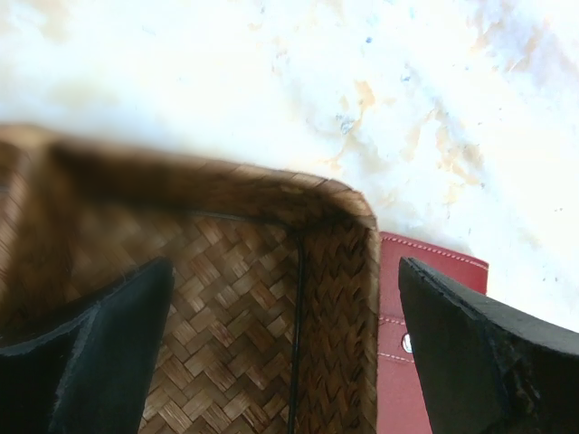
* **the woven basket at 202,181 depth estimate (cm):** 13.6
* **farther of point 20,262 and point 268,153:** point 268,153
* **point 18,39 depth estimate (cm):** 18.1
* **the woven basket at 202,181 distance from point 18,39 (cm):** 12.9
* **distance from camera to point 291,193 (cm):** 14.2
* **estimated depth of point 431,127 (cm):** 25.0
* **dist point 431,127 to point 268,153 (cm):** 11.1
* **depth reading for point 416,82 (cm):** 25.3
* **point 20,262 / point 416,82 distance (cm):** 23.6
